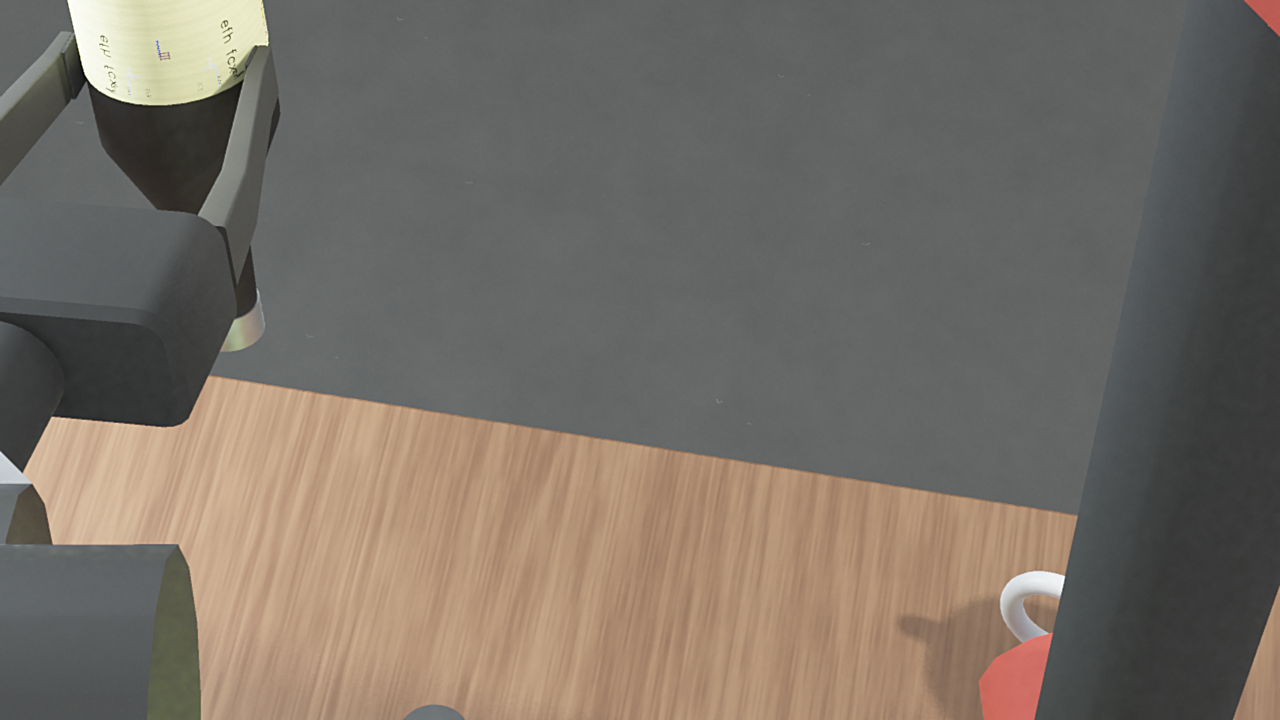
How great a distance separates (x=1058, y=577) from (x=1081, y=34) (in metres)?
1.137

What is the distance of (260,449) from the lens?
1.341 m

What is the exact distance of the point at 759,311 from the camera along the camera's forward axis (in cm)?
213.9

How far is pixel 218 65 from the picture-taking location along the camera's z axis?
1.142 m

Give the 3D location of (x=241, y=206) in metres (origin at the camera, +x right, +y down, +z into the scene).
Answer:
(-0.151, -0.058, 1.081)

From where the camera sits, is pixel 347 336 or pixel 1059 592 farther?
pixel 347 336

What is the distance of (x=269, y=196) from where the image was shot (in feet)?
7.176

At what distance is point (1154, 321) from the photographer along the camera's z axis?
31.83 inches

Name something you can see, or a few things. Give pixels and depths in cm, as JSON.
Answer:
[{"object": "bottle", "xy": [173, 103], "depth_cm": 114.5}]

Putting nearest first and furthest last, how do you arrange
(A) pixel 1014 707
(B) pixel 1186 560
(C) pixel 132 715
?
(C) pixel 132 715
(B) pixel 1186 560
(A) pixel 1014 707

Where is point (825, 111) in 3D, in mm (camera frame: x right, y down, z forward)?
(145, -195, 2242)

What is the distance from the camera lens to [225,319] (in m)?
1.060

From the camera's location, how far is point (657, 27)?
7.494 ft

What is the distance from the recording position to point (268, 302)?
2.135m

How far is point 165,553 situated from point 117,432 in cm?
60.0

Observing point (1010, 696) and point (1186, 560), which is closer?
point (1186, 560)

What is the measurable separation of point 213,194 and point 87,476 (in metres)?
0.297

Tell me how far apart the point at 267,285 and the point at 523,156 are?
0.226 meters
